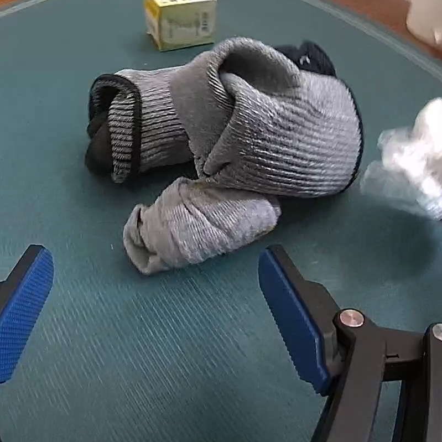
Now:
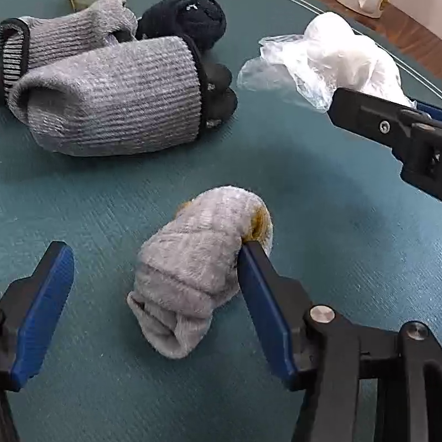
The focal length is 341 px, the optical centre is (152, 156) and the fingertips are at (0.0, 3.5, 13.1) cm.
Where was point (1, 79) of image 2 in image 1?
[107, 150]
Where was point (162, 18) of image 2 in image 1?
[281, 76]
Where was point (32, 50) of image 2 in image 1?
[145, 116]
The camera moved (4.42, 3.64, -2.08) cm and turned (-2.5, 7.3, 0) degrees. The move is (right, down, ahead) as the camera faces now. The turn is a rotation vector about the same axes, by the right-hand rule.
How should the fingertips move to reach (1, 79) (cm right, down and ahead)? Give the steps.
In image 1: (107, 150)
Lens distortion: too large to triangulate
Estimated depth ≈ 18.4 cm
Right of the camera ≈ -9.0 cm
Down from the camera ≈ -4.6 cm
Offset = (right, down, depth) − fingertips = (-9.0, -4.6, 18.4) − (0.0, 3.5, 13.1) = (-9.0, -8.1, 5.3) cm
Would the fingertips close on that exact spot? no
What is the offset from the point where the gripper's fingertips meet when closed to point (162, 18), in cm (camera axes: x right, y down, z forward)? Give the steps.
In image 1: (281, 76)
Lens distortion: too large to triangulate
Estimated depth ≈ 22.7 cm
Right of the camera ≈ 0.7 cm
Down from the camera ≈ -9.7 cm
Offset = (right, down, depth) − fingertips = (0.7, -9.7, 22.7) − (0.0, 3.5, 13.1) = (0.7, -13.2, 9.6) cm
Would the fingertips close on that exact spot? no
